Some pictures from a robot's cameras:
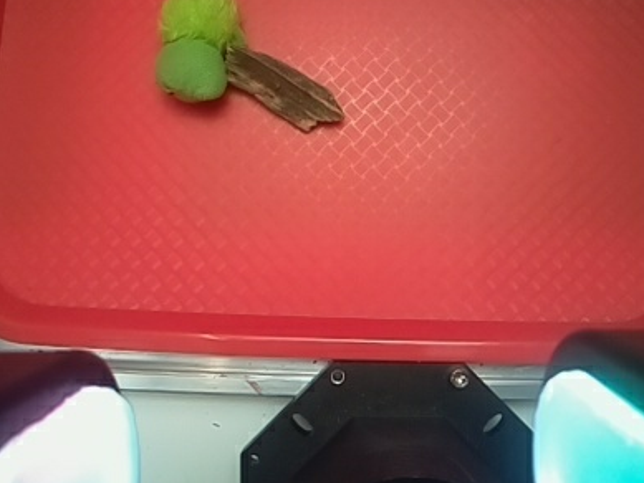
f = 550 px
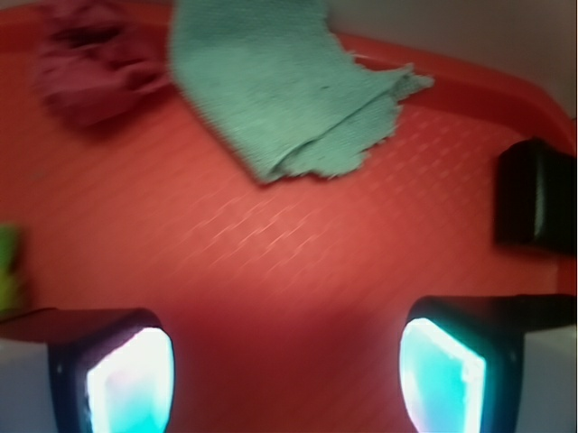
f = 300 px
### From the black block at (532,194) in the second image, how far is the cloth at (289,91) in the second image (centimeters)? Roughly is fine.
11 cm

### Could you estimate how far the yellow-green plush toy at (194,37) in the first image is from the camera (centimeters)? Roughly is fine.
26 cm

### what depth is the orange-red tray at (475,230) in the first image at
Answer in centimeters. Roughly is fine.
29 cm

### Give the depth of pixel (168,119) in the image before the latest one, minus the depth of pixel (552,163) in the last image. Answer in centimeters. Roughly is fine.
17 cm

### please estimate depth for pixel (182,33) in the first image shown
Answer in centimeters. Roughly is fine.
26 cm

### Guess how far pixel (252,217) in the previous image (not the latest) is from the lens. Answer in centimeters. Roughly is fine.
29 cm

